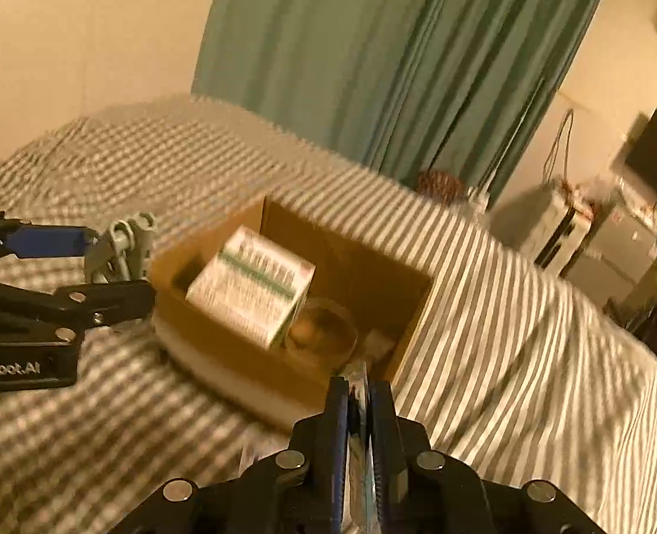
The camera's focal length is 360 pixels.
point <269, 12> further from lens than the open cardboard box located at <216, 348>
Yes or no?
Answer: Yes
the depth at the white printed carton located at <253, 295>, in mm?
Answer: 274 millimetres
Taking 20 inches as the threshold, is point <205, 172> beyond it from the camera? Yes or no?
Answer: Yes
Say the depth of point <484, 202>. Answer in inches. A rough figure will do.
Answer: 64 inches
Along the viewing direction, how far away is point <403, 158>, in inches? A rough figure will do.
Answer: 93 inches
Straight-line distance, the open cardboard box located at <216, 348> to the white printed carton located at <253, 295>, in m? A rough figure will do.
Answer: 0.05 metres
